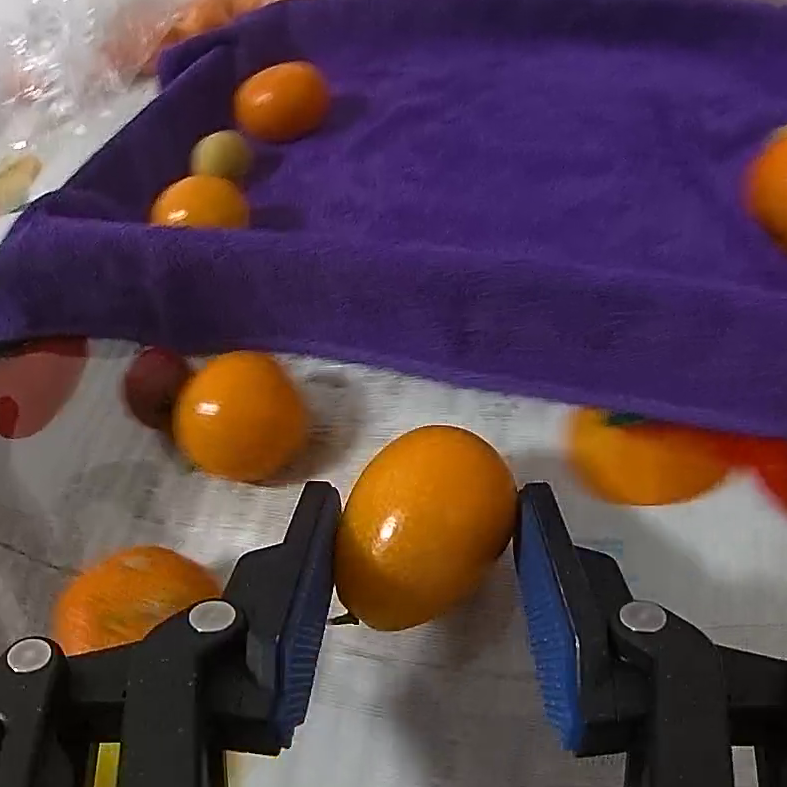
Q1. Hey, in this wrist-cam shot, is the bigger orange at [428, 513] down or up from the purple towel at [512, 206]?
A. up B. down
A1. B

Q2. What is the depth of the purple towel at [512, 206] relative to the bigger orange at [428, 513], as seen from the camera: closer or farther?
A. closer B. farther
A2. B

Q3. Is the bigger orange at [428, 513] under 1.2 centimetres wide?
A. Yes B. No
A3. B

